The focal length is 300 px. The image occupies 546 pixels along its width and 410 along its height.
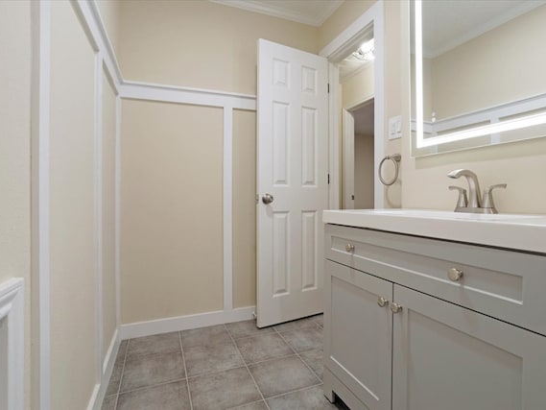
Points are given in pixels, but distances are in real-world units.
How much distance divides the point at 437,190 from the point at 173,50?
6.41ft

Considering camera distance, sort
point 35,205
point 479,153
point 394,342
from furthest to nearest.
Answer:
point 479,153
point 394,342
point 35,205

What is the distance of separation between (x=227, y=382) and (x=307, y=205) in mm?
1292

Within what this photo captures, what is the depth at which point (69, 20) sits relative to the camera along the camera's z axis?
37.8 inches

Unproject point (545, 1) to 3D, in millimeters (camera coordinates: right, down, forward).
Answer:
(954, -711, 998)

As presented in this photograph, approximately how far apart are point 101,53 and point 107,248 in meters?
0.98

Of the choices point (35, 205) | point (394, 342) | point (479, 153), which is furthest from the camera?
point (479, 153)

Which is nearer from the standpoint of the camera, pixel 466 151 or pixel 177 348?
pixel 466 151

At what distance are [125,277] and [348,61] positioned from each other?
2.86 meters

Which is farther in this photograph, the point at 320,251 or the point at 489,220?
the point at 320,251

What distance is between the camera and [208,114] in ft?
7.23

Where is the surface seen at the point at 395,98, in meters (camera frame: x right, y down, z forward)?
(0.69, -0.60, 1.64)

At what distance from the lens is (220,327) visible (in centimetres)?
216

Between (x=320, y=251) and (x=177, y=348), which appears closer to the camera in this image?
(x=177, y=348)

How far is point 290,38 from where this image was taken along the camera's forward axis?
2453 mm

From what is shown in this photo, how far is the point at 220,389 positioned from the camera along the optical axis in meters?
1.46

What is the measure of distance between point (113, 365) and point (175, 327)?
0.48 metres

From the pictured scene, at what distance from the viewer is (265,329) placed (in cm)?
211

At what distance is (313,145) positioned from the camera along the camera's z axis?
7.60 ft

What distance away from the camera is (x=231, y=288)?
2.26m

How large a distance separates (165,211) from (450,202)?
1.74 meters

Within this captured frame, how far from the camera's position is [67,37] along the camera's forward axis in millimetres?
948

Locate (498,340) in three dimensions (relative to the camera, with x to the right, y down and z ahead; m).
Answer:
(0.51, 0.31, 0.65)
